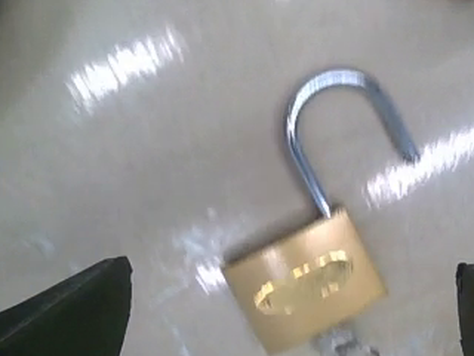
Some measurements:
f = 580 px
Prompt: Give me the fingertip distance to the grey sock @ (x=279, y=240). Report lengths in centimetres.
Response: This image doesn't seem to have a grey sock in it.

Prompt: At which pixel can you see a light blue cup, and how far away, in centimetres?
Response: I can't spot any light blue cup.

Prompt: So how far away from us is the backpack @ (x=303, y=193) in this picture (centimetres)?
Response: I can't spot any backpack.

